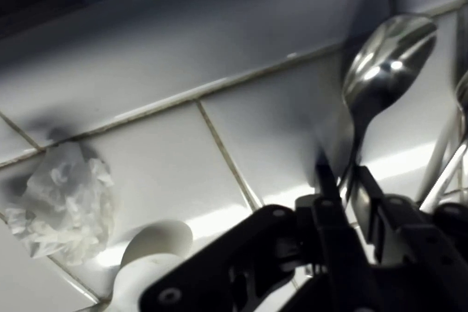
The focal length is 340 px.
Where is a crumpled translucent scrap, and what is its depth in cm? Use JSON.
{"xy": [66, 200], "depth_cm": 13.3}
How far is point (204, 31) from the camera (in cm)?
12.5
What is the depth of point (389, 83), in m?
0.136
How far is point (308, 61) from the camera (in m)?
0.137
